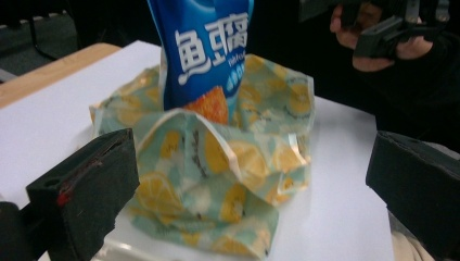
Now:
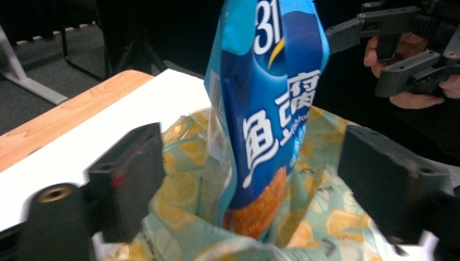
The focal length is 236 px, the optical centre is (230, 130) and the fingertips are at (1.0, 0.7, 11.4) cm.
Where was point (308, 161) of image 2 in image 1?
[257, 106]
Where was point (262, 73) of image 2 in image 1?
[191, 1]
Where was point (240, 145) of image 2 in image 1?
[172, 48]
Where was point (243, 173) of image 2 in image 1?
[177, 70]
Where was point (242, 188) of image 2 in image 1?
[178, 83]
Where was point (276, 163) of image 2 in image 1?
[211, 79]
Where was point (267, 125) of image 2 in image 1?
[199, 44]
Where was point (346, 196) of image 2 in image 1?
[282, 127]
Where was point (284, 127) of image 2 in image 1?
[216, 51]
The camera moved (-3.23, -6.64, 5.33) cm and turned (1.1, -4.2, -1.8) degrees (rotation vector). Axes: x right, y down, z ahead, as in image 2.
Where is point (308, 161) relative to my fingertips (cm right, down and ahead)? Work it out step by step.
Match in image 1: (257, 106)
Lens distortion: small
Corrected for the turn = (257, 106) rotated by (-1.1, 4.2, 1.8) degrees = (275, 111)
Parallax in y = 111 − 161 = -50 px
Pixels from centre = 111 − 130 = -19 px
Depth = (focal length × move down − pixels from centre × move ahead) ÷ parallax = (236 × (-6.64) − (-19) × 5.33) ÷ (-50) = (-1567.04 − (-101.27)) ÷ (-50) = -1465.77 ÷ (-50) = 29.3 cm
Right of the camera = (x − centre x) × depth ÷ focal length = (308 − 230) × 29.3 ÷ 236 = 9.7 cm
Down from the camera = (y − centre y) × depth ÷ focal length = (161 − 130) × 29.3 ÷ 236 = 3.8 cm
Offset = (right, down, depth) − fingertips = (9.7, 3.8, 29.3) − (1.0, 0.7, 11.4) = (8.7, 3.1, 17.9) cm
Between the fingers? no
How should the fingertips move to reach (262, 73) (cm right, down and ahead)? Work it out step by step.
Match in image 1: (191, 1)
Lens distortion: small
Corrected for the turn = (191, 1) rotated by (-1.1, 4.2, 1.8) degrees = (213, 7)
Parallax in y = 7 − 73 = -66 px
Pixels from centre = 7 − 130 = -123 px
Depth = (focal length × move down − pixels from centre × move ahead) ÷ parallax = (236 × (-6.64) − (-123) × 5.33) ÷ (-66) = (-1567.04 − (-655.59)) ÷ (-66) = -911.45 ÷ (-66) = 13.8 cm
Right of the camera = (x − centre x) × depth ÷ focal length = (262 − 230) × 13.8 ÷ 236 = 1.9 cm
Down from the camera = (y − centre y) × depth ÷ focal length = (73 − 130) × 13.8 ÷ 236 = -3.3 cm
Offset = (right, down, depth) − fingertips = (1.9, -3.3, 13.8) − (1.0, 0.7, 11.4) = (0.9, -4.0, 2.4) cm
Between the fingers? no
